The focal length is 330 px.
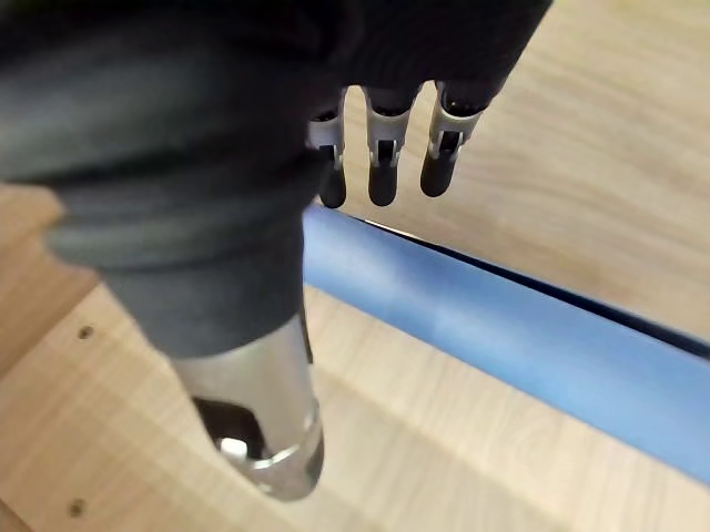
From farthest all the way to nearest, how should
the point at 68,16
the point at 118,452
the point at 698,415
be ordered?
1. the point at 118,452
2. the point at 698,415
3. the point at 68,16

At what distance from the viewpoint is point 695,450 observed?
0.106 metres

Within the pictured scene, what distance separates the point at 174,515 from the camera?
269mm

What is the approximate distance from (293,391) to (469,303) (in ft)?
0.262

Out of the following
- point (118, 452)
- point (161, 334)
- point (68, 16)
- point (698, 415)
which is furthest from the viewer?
point (118, 452)

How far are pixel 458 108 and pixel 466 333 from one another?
0.276ft

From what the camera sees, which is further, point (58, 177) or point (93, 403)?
point (93, 403)

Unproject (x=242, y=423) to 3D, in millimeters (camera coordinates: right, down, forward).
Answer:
(-22, 31, 72)

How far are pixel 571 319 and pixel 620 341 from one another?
0.052ft

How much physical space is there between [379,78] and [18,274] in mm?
357

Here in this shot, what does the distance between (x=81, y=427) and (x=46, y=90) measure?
0.365 m

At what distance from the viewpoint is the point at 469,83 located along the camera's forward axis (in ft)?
0.322

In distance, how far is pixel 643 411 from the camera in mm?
110

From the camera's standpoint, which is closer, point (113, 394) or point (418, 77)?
point (418, 77)

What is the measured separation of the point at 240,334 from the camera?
2.45 inches

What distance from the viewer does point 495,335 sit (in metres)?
0.123

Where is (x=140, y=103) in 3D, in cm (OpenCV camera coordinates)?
(-2.6, -2.2, 4.3)

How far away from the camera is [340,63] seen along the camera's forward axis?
0.189ft

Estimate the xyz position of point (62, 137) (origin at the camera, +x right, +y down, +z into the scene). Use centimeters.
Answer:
(-3.8, -1.9, 4.5)

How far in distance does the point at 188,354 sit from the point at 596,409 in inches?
5.23

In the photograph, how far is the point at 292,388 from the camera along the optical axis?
0.073m

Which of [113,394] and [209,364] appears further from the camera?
[113,394]

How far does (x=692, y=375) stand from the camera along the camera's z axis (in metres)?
0.103
